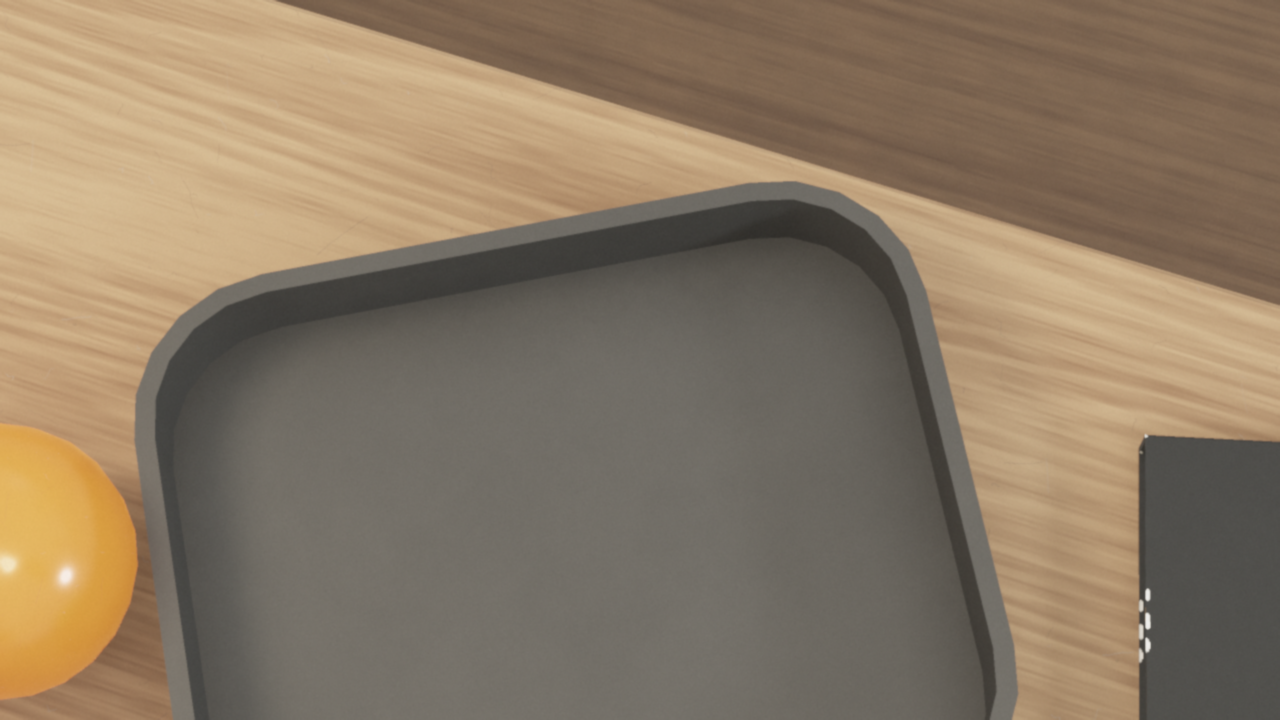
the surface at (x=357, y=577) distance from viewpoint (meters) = 0.785
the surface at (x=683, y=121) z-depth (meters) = 1.819
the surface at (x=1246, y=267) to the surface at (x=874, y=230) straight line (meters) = 1.043
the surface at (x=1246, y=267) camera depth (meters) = 1.777
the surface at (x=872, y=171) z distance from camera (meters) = 1.805
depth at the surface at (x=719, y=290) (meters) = 0.813
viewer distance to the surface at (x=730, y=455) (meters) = 0.796
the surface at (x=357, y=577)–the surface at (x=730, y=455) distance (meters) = 0.114
